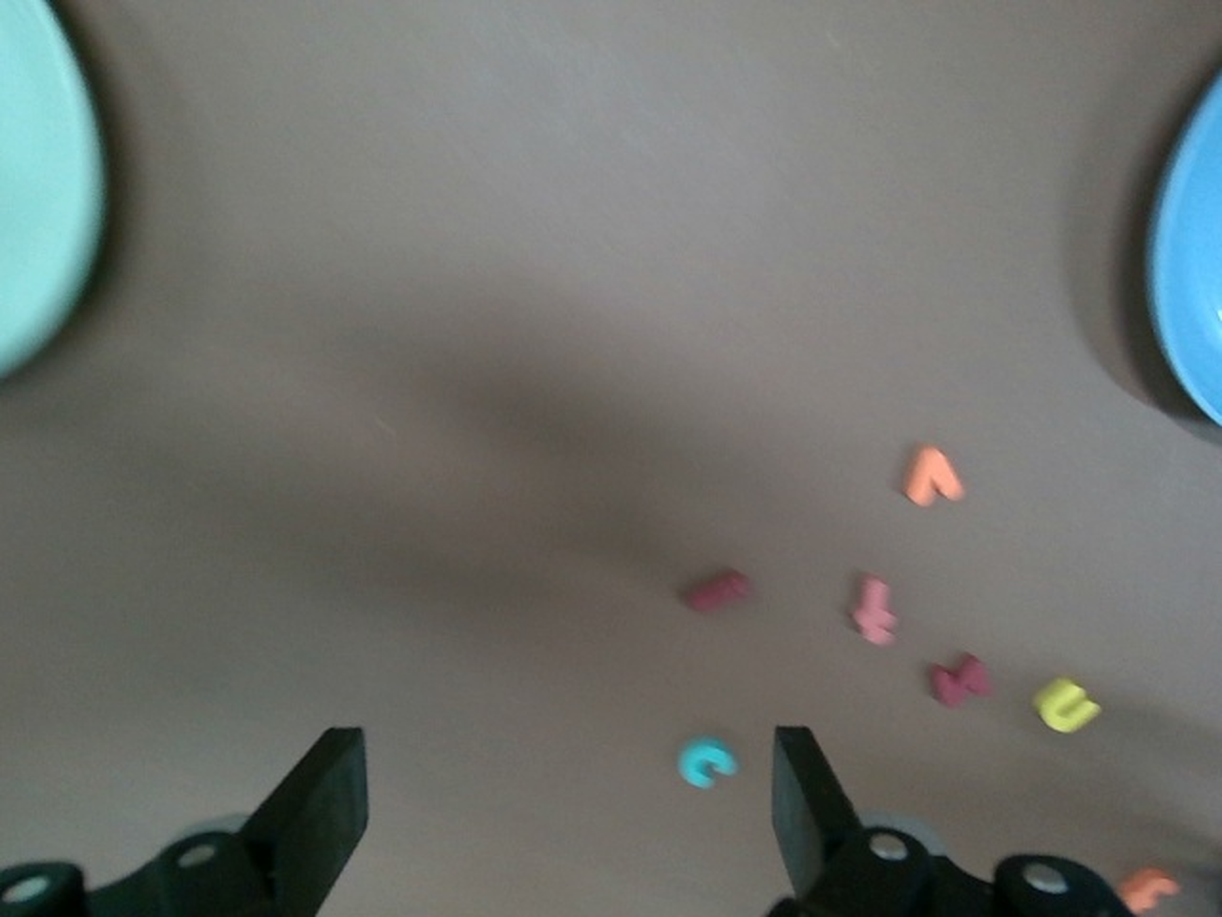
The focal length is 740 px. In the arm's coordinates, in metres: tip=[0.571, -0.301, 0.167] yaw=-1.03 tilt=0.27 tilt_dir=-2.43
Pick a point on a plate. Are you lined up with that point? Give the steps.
Plate: pixel (52, 182)
Going straight down, the gripper lands at: (573, 474)
Error right in the image ≈ -0.187 m
Error up in the image ≈ 0.124 m
Image right, in the arm's axes = (cos(yaw), sin(yaw)) = (cos(-1.03), sin(-1.03)) = (0.515, -0.857)
Image up, in the arm's axes = (-sin(yaw), cos(yaw)) = (0.857, 0.515)
Move = error right * image right + error up * image up = -0.187 * (0.515, -0.857) + 0.124 * (0.857, 0.515) = (0.010, 0.224) m
New position = tip + move = (0.571, -0.301) + (0.010, 0.224) = (0.581, -0.077) m
Length of the move = sqrt(0.010^2 + 0.224^2) = 0.224 m
Lined up (within 0.02 m)? 0.224 >= 0.02, so no
